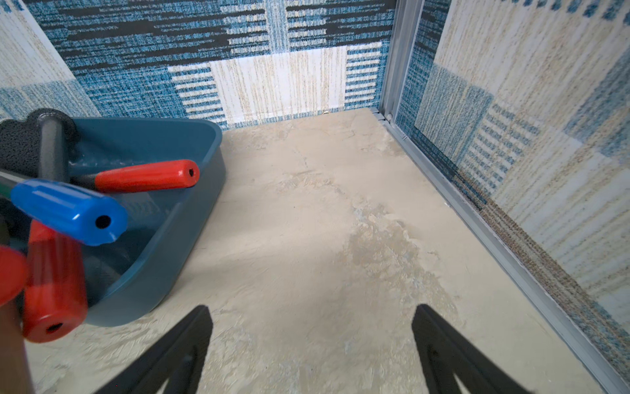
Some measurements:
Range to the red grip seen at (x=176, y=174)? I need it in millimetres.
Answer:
208 mm
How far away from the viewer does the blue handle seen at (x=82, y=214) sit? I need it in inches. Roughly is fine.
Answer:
4 in
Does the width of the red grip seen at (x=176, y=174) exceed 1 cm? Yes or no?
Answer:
yes
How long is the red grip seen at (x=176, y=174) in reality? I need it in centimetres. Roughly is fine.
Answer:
11 cm
